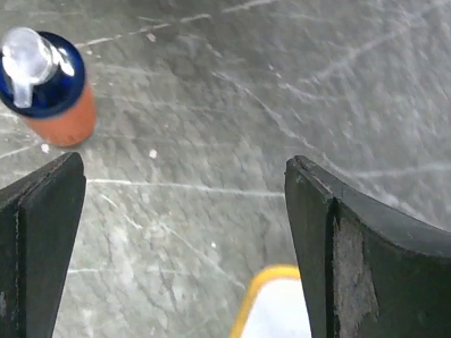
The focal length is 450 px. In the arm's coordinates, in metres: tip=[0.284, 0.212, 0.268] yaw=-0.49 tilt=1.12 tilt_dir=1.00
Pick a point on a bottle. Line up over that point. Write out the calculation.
Bottle: at (40, 75)
Spot straight below the gripper: (149, 192)
Offset right in the image ~ -0.070 m
Offset up in the image ~ 0.055 m
Image right, in the arm's axes = (cos(yaw), sin(yaw)) = (cos(-0.49), sin(-0.49)) = (0.882, -0.471)
Image up, in the arm's axes = (-sin(yaw), cos(yaw)) = (0.471, 0.882)
Move = offset right * image right + offset up * image up = -0.070 * (0.882, -0.471) + 0.055 * (0.471, 0.882) = (-0.036, 0.081) m
New position = tip + move = (0.284, 0.212) + (-0.036, 0.081) = (0.248, 0.293) m
Length of the move = sqrt((-0.036)**2 + 0.081**2) = 0.089 m
Lined up already (within 0.02 m)? 0.089 >= 0.02, so no
